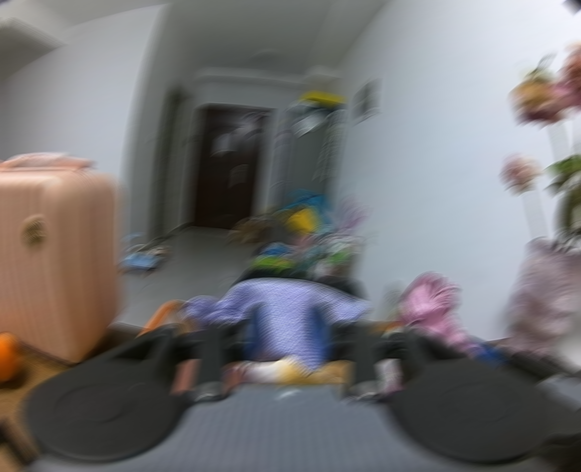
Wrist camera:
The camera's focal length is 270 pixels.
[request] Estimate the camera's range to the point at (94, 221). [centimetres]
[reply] 25.6
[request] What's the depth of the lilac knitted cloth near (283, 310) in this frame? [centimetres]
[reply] 14.1
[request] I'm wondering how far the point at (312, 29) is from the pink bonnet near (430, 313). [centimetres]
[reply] 316.4
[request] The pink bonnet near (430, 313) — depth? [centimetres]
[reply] 17.2
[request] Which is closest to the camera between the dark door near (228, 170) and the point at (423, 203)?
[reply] point at (423, 203)
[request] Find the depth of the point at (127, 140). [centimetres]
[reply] 207.9
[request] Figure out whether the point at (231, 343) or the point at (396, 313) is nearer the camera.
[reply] point at (231, 343)
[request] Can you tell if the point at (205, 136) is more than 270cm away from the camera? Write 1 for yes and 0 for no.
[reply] 1
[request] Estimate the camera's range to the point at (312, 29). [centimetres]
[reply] 235.1
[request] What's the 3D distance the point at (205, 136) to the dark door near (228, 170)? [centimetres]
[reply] 72.7
